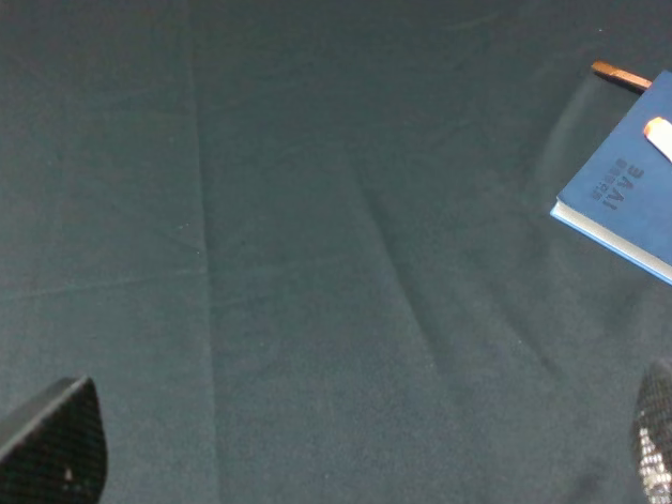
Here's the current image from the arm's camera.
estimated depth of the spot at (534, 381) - 14.6 inches.
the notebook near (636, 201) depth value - 16.7 inches.
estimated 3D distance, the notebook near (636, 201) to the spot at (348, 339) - 8.2 inches.
